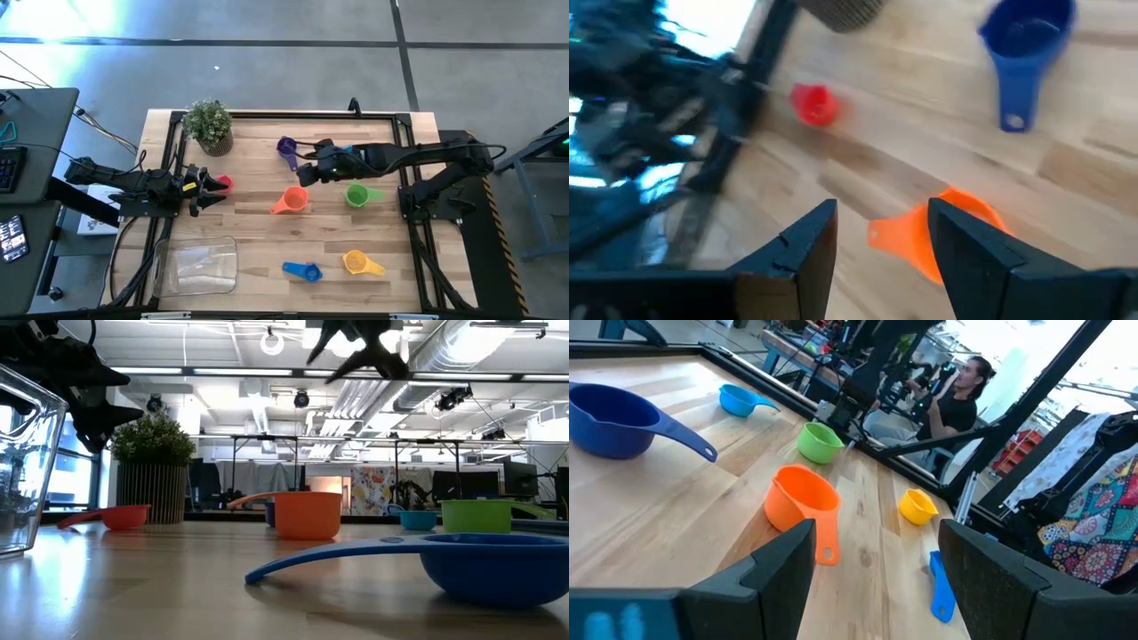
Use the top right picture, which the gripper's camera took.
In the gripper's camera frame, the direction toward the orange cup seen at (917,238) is down.
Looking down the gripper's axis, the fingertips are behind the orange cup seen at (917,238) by 13.9 cm.
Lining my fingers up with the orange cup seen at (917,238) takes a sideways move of 4.4 cm right.
